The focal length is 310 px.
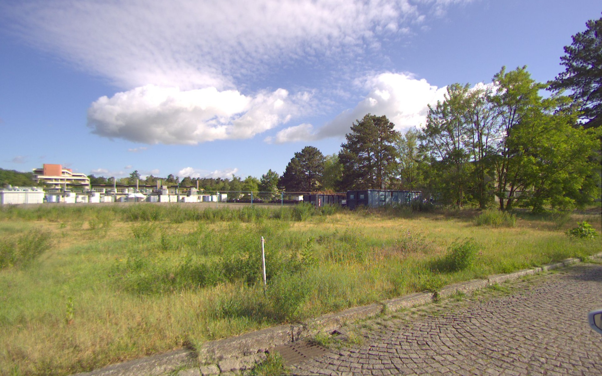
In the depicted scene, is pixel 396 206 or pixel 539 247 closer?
pixel 539 247

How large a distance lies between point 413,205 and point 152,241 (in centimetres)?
2010

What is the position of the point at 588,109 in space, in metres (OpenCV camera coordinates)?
(31.21, -8.44, 33.73)

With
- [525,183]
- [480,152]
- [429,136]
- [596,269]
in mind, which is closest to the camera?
[596,269]

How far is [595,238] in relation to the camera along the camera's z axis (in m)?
9.36

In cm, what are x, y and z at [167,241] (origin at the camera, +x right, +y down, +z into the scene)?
(-346, 126, 785)

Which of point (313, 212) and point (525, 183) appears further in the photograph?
point (525, 183)

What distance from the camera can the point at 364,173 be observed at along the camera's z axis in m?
59.5

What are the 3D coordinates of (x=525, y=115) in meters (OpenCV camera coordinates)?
(14.22, -4.58, 19.76)

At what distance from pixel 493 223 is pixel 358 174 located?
4758 centimetres

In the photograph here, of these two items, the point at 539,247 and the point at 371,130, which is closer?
the point at 539,247

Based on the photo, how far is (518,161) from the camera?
61.0 ft

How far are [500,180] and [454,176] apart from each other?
116 inches

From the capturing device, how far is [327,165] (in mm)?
79381

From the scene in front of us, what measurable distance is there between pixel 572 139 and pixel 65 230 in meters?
25.3

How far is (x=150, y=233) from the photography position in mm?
10739

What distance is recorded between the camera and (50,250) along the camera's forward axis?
746cm

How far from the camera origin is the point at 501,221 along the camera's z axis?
14.7 meters

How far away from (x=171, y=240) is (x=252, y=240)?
2.24 m

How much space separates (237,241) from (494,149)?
19.8 metres

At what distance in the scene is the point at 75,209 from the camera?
18.2 meters

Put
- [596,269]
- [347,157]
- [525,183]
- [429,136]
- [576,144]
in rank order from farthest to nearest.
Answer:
[347,157] → [429,136] → [525,183] → [576,144] → [596,269]

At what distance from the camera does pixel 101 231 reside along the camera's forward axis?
1085 cm
